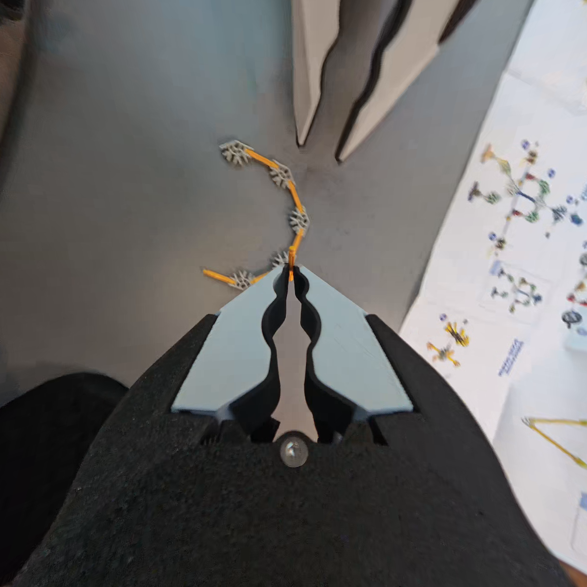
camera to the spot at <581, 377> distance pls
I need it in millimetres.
242 mm.
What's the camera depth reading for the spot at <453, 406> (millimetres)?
65 mm.
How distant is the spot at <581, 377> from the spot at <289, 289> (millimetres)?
301 mm.
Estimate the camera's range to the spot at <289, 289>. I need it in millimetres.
204 mm.
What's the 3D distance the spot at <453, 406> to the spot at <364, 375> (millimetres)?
23 mm.
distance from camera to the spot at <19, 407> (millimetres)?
175 mm.
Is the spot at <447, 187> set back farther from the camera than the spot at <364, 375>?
Yep.
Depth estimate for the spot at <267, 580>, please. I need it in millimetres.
37 mm.
